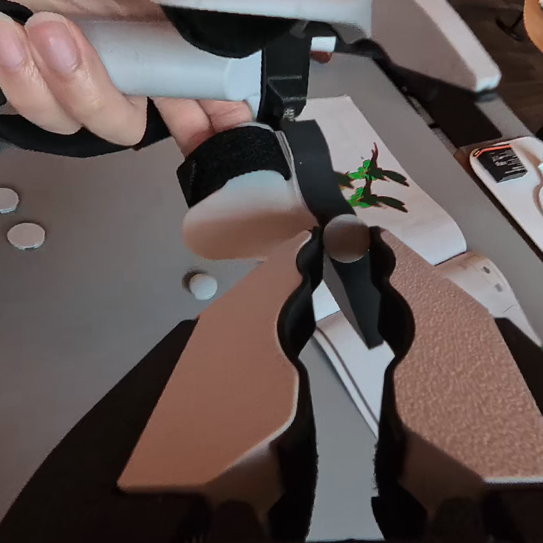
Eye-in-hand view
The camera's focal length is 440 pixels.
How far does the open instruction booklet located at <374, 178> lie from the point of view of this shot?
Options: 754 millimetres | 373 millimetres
373 millimetres
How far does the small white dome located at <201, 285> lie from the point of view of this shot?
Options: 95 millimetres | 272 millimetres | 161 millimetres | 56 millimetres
272 millimetres
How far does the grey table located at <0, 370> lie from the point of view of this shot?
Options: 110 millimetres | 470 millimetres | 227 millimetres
227 millimetres
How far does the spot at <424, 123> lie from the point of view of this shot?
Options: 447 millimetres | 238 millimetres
447 millimetres
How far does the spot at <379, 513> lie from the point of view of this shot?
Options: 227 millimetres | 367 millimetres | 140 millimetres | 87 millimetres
227 millimetres
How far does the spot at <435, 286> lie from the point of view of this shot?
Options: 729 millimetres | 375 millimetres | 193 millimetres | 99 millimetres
99 millimetres
